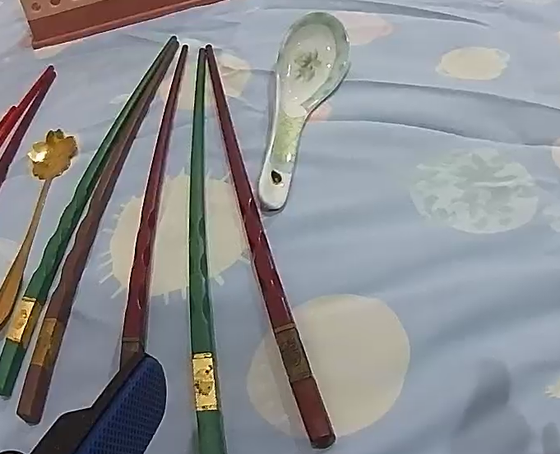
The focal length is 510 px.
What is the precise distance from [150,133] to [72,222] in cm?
6.3

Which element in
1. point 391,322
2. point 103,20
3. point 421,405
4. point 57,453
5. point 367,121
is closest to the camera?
point 57,453

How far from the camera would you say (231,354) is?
16.4cm

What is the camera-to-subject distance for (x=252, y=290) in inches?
7.07

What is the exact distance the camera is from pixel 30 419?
155 mm

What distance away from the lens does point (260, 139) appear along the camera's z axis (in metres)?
0.234

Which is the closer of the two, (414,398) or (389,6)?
(414,398)

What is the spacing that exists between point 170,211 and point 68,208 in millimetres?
52

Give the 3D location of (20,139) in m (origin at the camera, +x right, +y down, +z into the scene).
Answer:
(-0.157, -0.050, 0.274)

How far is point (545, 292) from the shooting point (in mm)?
156

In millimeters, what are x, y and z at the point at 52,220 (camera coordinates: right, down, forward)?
(-107, -3, 222)

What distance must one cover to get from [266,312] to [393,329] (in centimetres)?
4.4

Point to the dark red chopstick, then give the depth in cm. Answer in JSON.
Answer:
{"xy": [147, 225], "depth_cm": 20.5}

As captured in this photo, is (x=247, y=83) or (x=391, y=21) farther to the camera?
(x=391, y=21)

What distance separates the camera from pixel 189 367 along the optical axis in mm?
163

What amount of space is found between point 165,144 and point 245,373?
12.8cm

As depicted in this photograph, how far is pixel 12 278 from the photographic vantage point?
201mm

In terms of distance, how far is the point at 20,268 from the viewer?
0.205 meters
